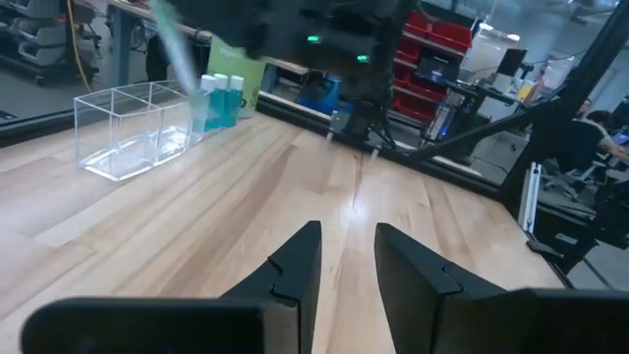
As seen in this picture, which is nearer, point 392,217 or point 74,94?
point 392,217

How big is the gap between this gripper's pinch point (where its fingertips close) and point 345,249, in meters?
0.28

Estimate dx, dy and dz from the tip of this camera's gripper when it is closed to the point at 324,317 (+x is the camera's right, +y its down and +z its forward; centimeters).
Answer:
(-0.3, 10.2, 17.0)

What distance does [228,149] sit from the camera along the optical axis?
1.666 ft

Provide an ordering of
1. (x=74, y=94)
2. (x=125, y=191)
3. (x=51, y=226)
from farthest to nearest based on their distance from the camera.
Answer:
(x=74, y=94) → (x=125, y=191) → (x=51, y=226)

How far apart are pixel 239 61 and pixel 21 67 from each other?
2737mm

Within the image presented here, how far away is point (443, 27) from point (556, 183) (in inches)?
87.38

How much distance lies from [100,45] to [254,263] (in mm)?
3611

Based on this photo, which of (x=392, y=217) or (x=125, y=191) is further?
(x=392, y=217)

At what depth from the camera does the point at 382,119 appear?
0.69m

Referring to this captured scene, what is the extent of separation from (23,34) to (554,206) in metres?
3.16

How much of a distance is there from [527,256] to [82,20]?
321.2 cm

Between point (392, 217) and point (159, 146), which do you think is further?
point (392, 217)

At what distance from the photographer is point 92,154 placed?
37.8cm

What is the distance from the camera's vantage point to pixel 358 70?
0.35 metres

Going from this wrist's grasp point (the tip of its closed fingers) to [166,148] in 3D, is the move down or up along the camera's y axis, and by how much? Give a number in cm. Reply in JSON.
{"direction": "up", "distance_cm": 6.0}

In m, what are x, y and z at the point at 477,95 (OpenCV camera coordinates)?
(1.744, -0.915, 3.447)

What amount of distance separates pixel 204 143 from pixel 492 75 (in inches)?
152.56

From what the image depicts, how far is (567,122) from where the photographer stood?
0.61 metres

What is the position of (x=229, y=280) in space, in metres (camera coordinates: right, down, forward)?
(-0.078, 0.090, 0.282)

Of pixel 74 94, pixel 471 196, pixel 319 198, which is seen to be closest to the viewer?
pixel 319 198

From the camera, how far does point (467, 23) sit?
3.48 m

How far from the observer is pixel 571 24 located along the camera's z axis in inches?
141.25

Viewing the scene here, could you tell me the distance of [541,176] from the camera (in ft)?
2.15

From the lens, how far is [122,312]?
3.6cm

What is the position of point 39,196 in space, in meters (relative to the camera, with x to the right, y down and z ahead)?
(-0.262, 0.015, 0.297)

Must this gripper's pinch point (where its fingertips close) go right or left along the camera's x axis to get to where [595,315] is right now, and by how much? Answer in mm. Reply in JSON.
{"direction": "right", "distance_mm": 22}
